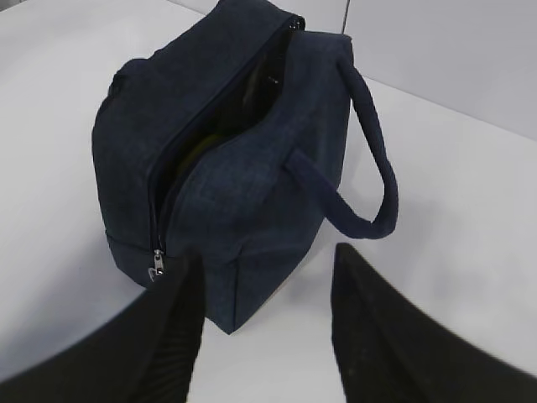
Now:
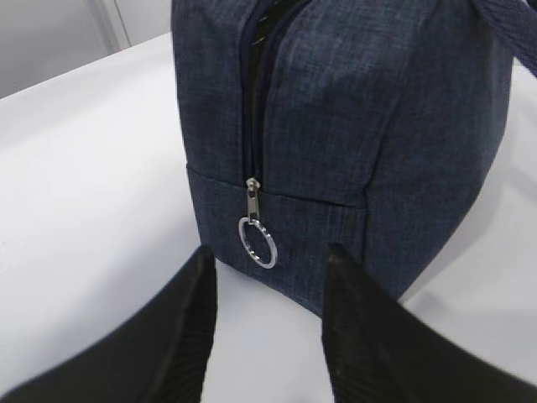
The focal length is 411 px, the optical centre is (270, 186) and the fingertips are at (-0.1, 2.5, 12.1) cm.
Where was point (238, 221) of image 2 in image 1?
[147, 268]
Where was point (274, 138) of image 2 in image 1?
[174, 237]
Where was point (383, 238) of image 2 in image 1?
[248, 280]
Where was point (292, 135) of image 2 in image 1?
[187, 235]
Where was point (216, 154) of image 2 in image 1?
[130, 233]
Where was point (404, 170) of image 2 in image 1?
[259, 251]
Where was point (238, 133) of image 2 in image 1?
[147, 225]
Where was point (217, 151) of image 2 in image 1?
[131, 231]
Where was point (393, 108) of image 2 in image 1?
[250, 231]
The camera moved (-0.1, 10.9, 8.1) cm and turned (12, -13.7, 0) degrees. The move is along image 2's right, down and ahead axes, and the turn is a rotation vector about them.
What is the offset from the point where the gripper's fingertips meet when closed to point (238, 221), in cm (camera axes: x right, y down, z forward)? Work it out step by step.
Same point in image 1: (147, 268)
Lens distortion: small
With the camera's turn undone = (147, 268) rotated by (-12, 13.7, 0) degrees = (245, 357)
Disparity in y = 357 - 221 = 136 px
Pixels from centre = 357 - 186 = 171 px
Depth = (focal length * move down - pixels from centre * move ahead) / disparity = (411 * 10.9 - 171 * 8.1) / 136 = (4479.9 - 1385.1) / 136 = 3094.8 / 136 = 22.8 cm
Right of the camera = (x - centre x) * depth / focal length = (238 - 270) * 22.8 / 411 = -1.8 cm
Down from the camera = (y - centre y) * depth / focal length = (221 - 186) * 22.8 / 411 = 1.9 cm
From the fingertips = (right, down, depth) - fingertips = (-1.8, 1.9, 22.8) - (-0.1, 2.5, 12.1) = (-1.7, -0.6, 10.7) cm
Would the fingertips close on that exact spot? no
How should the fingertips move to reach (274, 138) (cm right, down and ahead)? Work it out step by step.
Same point in image 1: (174, 237)
Lens distortion: small
With the camera's turn undone = (174, 237) rotated by (-12, 13.7, 0) degrees = (272, 326)
Disparity in y = 326 - 138 = 188 px
Pixels from centre = 326 - 186 = 140 px
Depth = (focal length * move down - pixels from centre * move ahead) / disparity = (411 * 10.9 - 140 * 8.1) / 188 = (4479.9 - 1134) / 188 = 3345.9 / 188 = 17.8 cm
Right of the camera = (x - centre x) * depth / focal length = (274 - 270) * 17.8 / 411 = 0.2 cm
Down from the camera = (y - centre y) * depth / focal length = (138 - 186) * 17.8 / 411 = -2.1 cm
From the fingertips = (right, down, depth) - fingertips = (0.2, -2.1, 17.8) - (-0.1, 2.5, 12.1) = (0.3, -4.6, 5.7) cm
Would the fingertips close on that exact spot? no
